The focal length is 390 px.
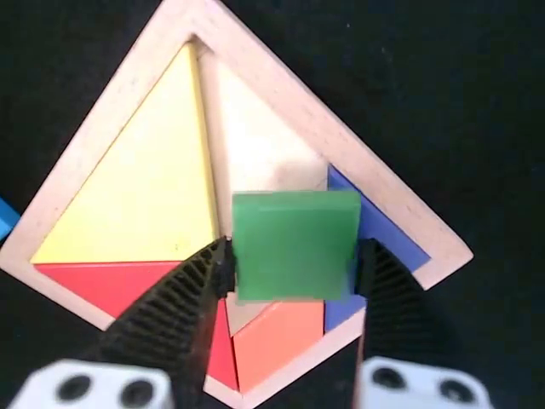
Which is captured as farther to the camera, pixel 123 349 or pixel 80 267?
pixel 80 267

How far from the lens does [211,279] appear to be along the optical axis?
107 millimetres

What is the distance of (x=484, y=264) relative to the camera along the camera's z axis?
13.9 centimetres

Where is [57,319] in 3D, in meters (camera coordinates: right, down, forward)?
(-0.087, 0.050, 0.161)

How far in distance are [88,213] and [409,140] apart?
107 mm

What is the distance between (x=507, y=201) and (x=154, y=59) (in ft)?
0.391

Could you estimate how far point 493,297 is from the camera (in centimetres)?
14.6

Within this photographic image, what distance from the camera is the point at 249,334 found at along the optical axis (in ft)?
0.494

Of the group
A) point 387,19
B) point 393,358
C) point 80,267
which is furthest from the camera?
point 80,267

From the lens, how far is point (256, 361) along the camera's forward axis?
15.7 cm

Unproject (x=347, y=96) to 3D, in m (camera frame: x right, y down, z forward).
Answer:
(0.024, -0.031, 0.116)

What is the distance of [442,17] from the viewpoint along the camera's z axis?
10.6 centimetres

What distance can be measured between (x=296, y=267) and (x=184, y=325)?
0.136 ft

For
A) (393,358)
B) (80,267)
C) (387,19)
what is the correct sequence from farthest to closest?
(80,267) → (387,19) → (393,358)

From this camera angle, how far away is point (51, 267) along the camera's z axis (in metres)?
0.140

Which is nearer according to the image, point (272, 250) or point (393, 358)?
point (393, 358)

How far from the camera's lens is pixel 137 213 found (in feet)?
0.426

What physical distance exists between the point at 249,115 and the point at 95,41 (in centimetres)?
4.9

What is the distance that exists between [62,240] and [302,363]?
0.103 metres

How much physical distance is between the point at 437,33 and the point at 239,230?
3.09 inches

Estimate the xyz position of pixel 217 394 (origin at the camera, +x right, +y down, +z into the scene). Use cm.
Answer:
(-2.2, 8.4, 16.7)

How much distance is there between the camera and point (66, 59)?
0.383 ft

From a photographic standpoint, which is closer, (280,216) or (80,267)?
(280,216)
